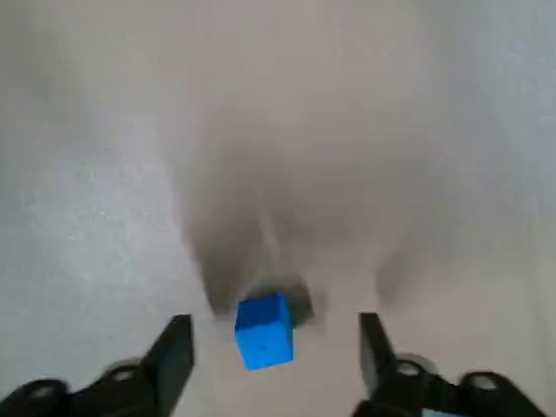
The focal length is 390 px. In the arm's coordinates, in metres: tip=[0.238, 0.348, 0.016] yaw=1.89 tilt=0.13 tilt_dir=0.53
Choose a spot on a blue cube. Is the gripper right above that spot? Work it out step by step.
Blue cube: pixel (266, 329)
Where the gripper would land: (279, 324)
Offset right in the picture ≈ -0.004 m
Offset up in the picture ≈ 0.003 m
Picture right, in the arm's axes = (cos(yaw), sin(yaw)) = (cos(1.89), sin(1.89)) = (-0.314, 0.949)
Picture up, in the arm's axes = (-sin(yaw), cos(yaw)) = (-0.949, -0.314)
Move = offset right · picture right + offset up · picture up = -0.004 · (-0.314, 0.949) + 0.003 · (-0.949, -0.314) = (-0.002, -0.005) m
Goal = tip + move = (0.238, 0.348) + (-0.002, -0.005) = (0.236, 0.343) m
Length of the move = √((-0.002)² + (-0.005)²) = 0.005 m
Lined up (within 0.02 m)? 0.005 < 0.02, so yes
